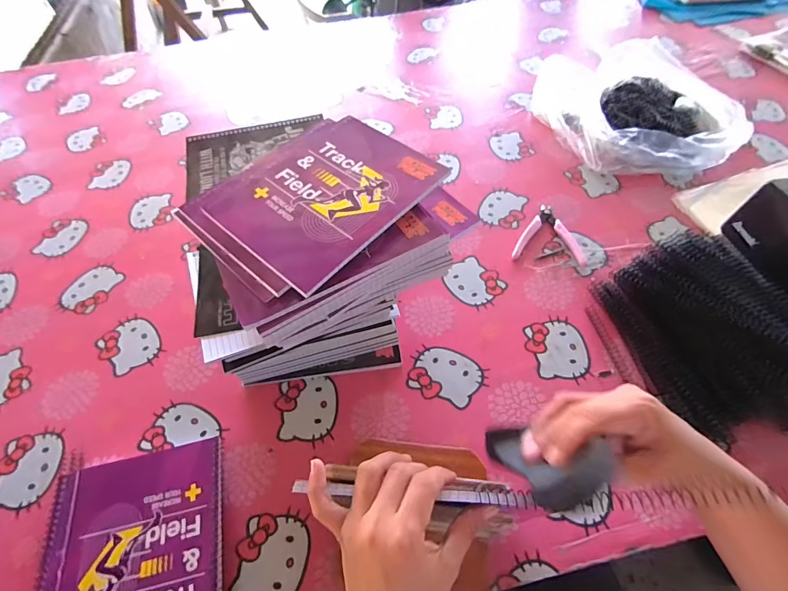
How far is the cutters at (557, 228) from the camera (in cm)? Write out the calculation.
Edge pixels: (511, 257), (586, 258)
Physical size ≈ 11.3 cm
Size in pixels = √((586 − 511)² + (258 − 257)²) = 75 px
Focal length ≈ 390 px
Depth = focal length × physical size / size in pixels = 390 × 11.3 / 75 = 58.8 cm
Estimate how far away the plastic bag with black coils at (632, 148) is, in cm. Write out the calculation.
Edge pixels: (530, 108), (745, 108)
Physical size ≈ 39.7 cm
Size in pixels = 745 − 530 = 215 px
Depth = focal length × physical size / size in pixels = 390 × 39.7 / 215 = 72.0 cm
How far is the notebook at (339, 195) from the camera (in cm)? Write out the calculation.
Edge pixels: (201, 208), (448, 170)
Physical size ≈ 24.6 cm
Size in pixels = √((448 − 201)² + (208 − 170)²) = 250 px
Depth = focal length × physical size / size in pixels = 390 × 24.6 / 250 = 38.4 cm
